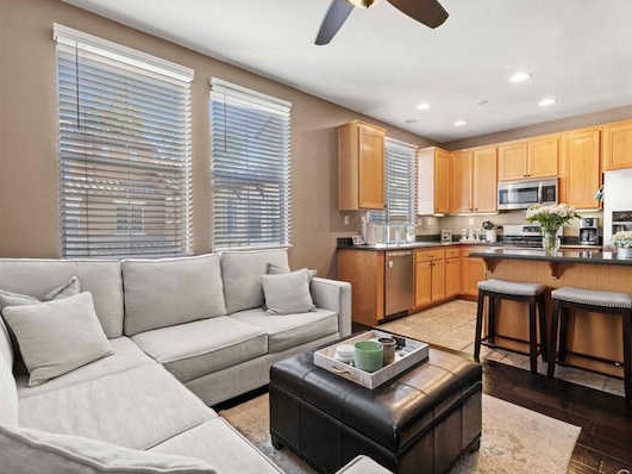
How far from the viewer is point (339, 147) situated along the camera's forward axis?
14.0 ft

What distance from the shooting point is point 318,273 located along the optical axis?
4.08 meters

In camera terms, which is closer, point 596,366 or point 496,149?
point 596,366

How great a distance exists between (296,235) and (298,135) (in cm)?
114

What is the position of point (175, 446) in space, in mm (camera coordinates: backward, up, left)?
(-1168, -704, 472)

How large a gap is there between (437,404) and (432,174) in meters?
4.68

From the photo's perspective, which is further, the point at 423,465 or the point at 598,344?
the point at 598,344

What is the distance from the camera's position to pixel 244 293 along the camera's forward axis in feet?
9.53

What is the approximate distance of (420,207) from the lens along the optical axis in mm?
5730

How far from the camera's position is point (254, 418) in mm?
2092

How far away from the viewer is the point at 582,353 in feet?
8.61

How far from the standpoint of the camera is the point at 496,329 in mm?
3134

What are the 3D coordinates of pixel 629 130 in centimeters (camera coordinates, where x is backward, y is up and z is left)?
(-403, 131, -385)

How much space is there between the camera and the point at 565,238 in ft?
16.0

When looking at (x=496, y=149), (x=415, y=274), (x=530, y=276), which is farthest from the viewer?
(x=496, y=149)

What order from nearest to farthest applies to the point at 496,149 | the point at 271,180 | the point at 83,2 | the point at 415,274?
the point at 83,2, the point at 271,180, the point at 415,274, the point at 496,149

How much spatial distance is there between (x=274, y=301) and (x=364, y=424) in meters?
1.57

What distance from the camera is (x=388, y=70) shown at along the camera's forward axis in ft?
11.0

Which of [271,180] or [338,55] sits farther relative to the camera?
[271,180]

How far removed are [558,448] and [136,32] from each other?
397 cm

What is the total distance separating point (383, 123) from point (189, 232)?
11.0ft

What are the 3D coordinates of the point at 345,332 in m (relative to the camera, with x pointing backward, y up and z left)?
(-2.97, -0.84, -0.26)

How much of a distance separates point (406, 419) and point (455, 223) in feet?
17.8
